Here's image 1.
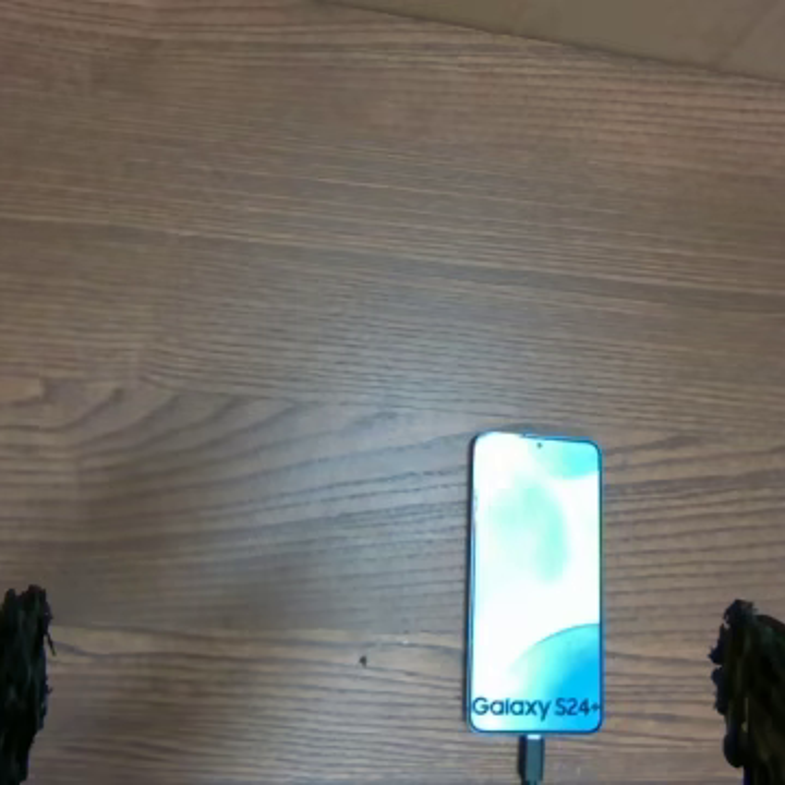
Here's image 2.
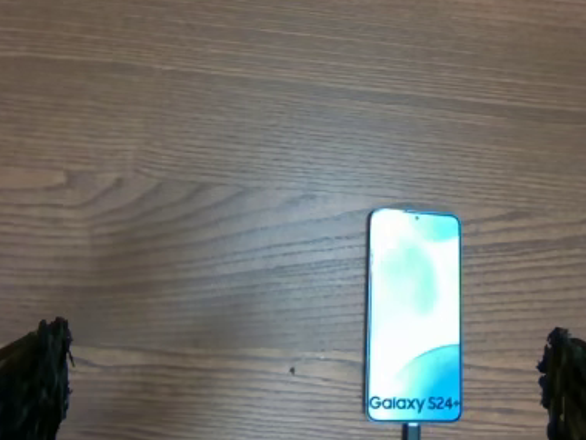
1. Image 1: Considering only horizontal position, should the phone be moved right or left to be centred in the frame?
left
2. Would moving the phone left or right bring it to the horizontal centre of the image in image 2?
left
